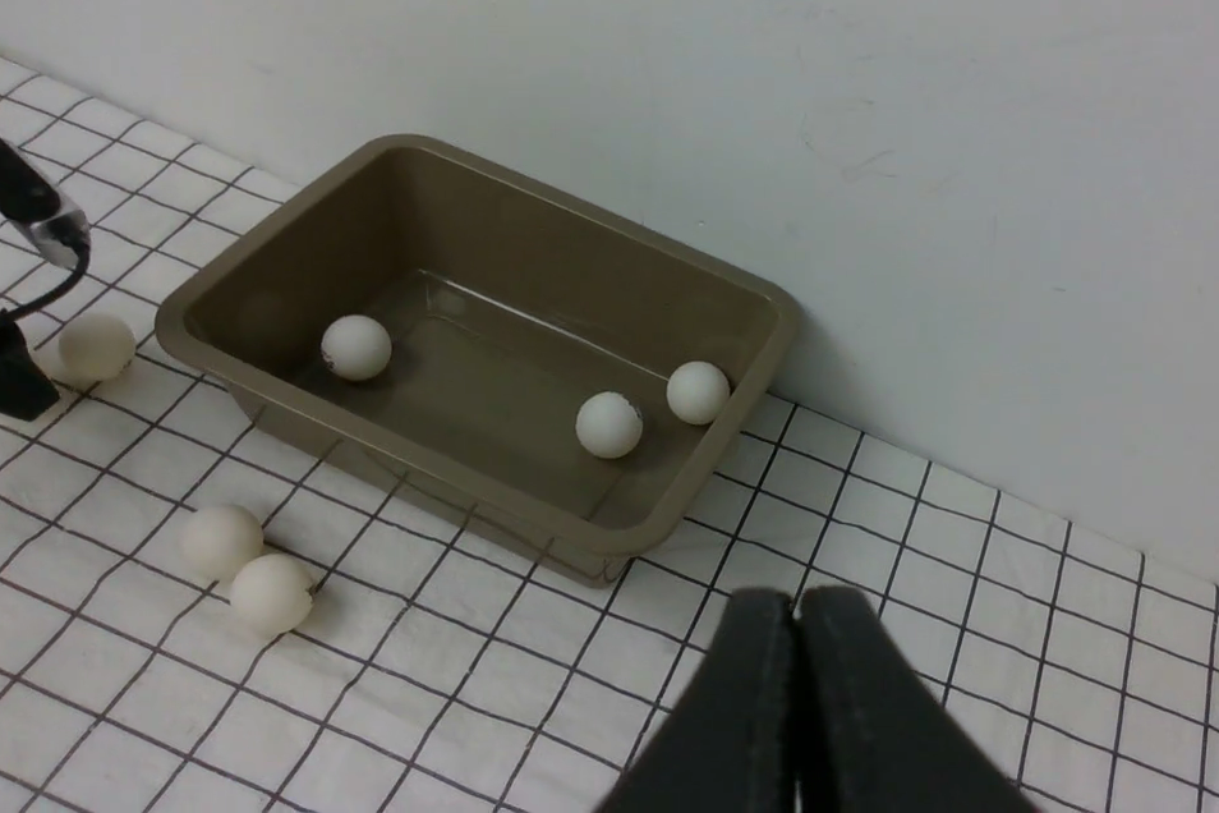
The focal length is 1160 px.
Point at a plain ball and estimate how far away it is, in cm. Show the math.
Location: (611, 418)
Edge pixels: (584, 402), (631, 449)
Size in pixels = sqrt((631 - 584)^2 + (449 - 402)^2) = 66 px
Actual size: about 4.0 cm
Depth = focal length * actual size / size in pixels = 1160 * 4.0 / 66 = 70.3 cm
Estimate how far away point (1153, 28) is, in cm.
53.2
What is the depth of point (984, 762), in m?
0.081
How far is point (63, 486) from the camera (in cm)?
65.7
